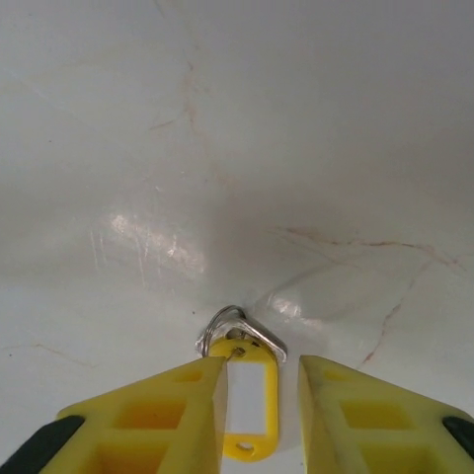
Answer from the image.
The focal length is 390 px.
Say the depth of the yellow tag.
5.0 in
Are the gripper and the yellow tag aligned to within 0.8 in? (yes/no)
no
